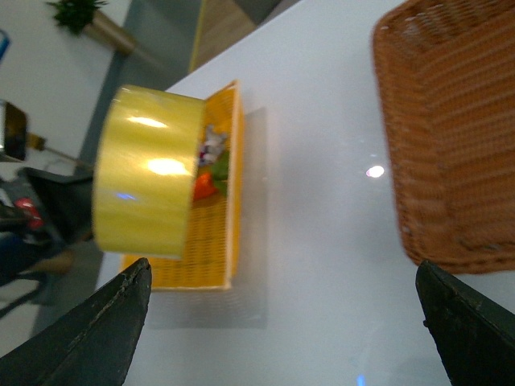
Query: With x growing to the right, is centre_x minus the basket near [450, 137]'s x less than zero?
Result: yes
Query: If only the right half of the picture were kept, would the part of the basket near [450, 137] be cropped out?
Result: no
